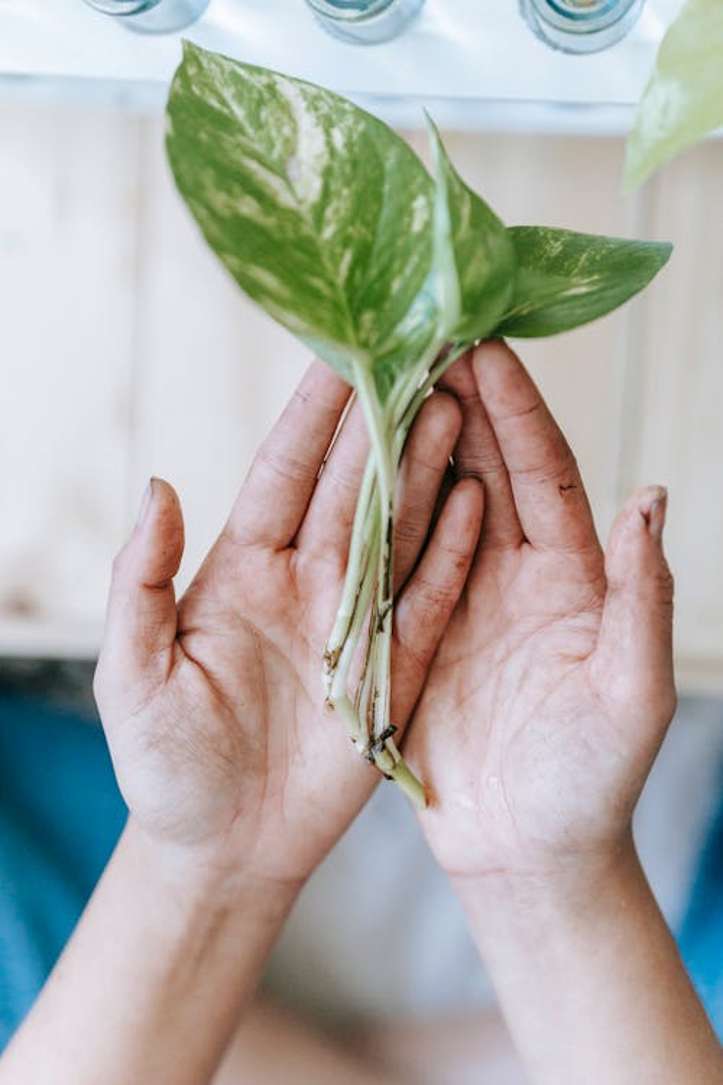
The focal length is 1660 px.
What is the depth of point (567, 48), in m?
0.604
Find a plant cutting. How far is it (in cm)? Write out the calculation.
Pixel: (369, 298)
Edges: (323, 90), (421, 802)
Size in pixels = sqrt((421 - 323)**2 + (802 - 90)**2) = 719 px
Physical size ~ 23.1 cm
Distance = focal length * physical size / size in pixels = 1660 * 23.1 / 719 = 53.3 cm
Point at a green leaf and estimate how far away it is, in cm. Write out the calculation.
Pixel: (308, 207)
Edges: (184, 48), (415, 343)
Size in pixels = sqrt((415 - 184)**2 + (343 - 48)**2) = 375 px
Physical size ~ 12.0 cm
Distance = focal length * physical size / size in pixels = 1660 * 12.0 / 375 = 53.1 cm
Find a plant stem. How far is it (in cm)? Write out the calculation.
Pixel: (385, 544)
Edges: (365, 368), (385, 729)
Size in pixels = sqrt((385 - 365)**2 + (729 - 368)**2) = 362 px
Physical size ~ 12.5 cm
Distance = focal length * physical size / size in pixels = 1660 * 12.5 / 362 = 57.3 cm
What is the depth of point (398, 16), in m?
0.606
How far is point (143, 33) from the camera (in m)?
0.610
